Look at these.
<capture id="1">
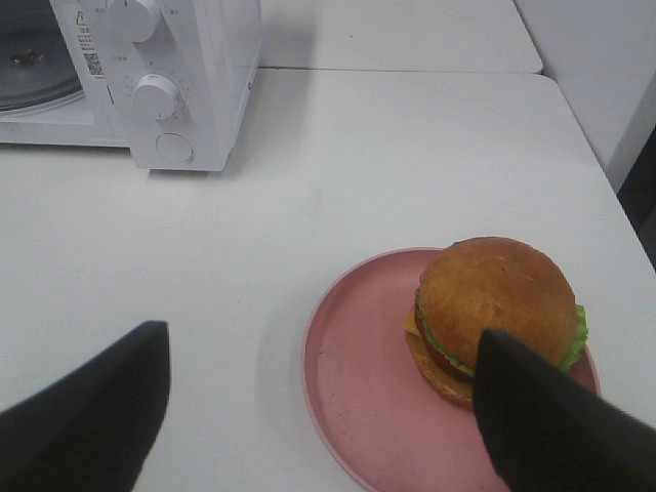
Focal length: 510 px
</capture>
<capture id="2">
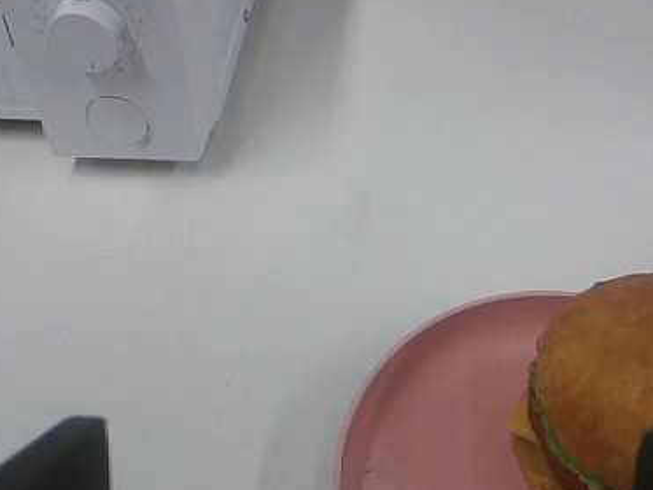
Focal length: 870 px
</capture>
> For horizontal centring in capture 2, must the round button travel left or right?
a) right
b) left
a
